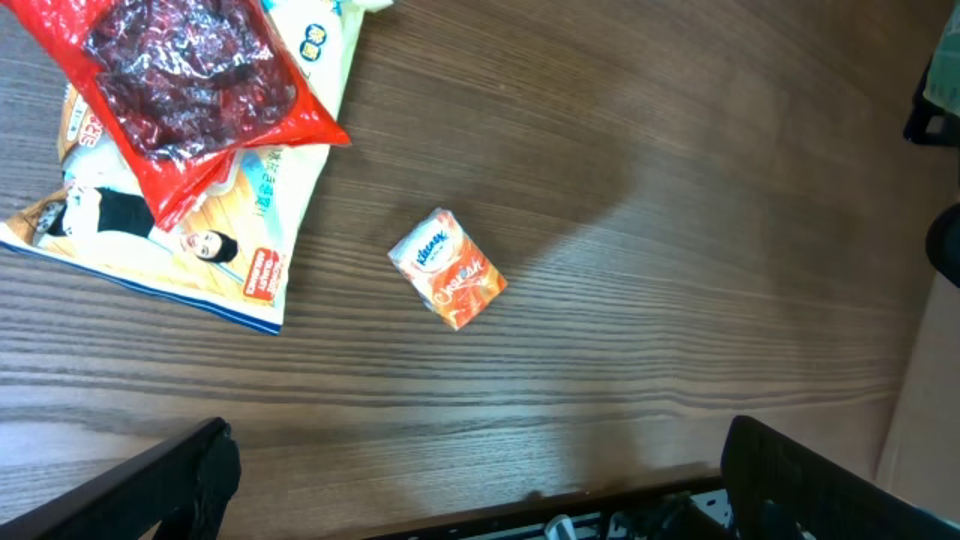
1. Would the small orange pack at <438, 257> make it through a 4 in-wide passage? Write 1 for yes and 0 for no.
1
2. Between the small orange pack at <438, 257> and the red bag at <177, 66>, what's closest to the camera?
red bag
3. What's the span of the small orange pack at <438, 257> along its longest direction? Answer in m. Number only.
0.073
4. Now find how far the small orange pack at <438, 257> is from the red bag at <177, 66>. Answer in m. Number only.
0.176
